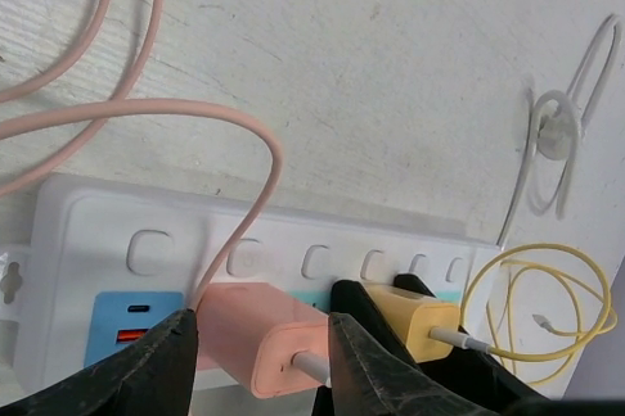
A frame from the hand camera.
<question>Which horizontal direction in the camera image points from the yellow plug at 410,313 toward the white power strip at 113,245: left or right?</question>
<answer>left</answer>
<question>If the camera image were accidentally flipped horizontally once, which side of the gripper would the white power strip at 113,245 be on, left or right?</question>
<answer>right</answer>
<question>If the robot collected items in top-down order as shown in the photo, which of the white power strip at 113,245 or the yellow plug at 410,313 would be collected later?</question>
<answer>the yellow plug</answer>
